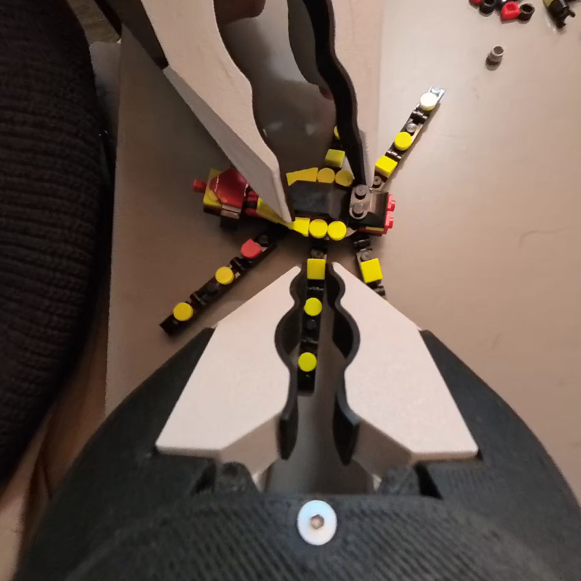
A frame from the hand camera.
(1) which one is more distant the surface at (254, 444) or the surface at (481, 297)
a: the surface at (481, 297)
b: the surface at (254, 444)
Solution: a
(2) which one is more distant the surface at (83, 477) or the surface at (554, 280)
a: the surface at (554, 280)
b: the surface at (83, 477)
Solution: a
(3) which one is more distant the surface at (453, 390) or the surface at (296, 353)
a: the surface at (453, 390)
b: the surface at (296, 353)
Solution: b
(4) Work out how far the surface at (277, 384) is from the camera's viewpoint.
a: 7.8 centimeters
b: 3.8 centimeters
c: 1.8 centimeters
Solution: a
(5) Can you measure the surface at (554, 280) to the surface at (296, 353)?
a: 17.7 centimeters
b: 12.1 centimeters
Solution: b
